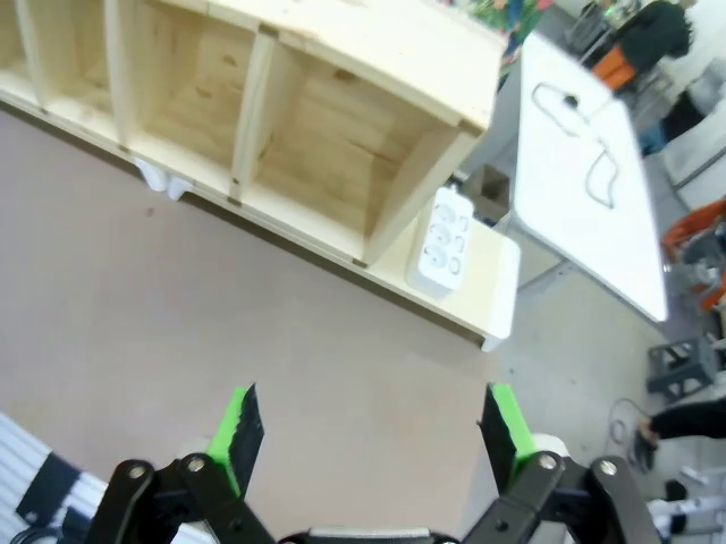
How far should the jaws open to grab the small white power strip? No need to be exact. 8 centimetres
How far does the small white power strip lie from the point of view of this shot? No need to be exact. 57 centimetres
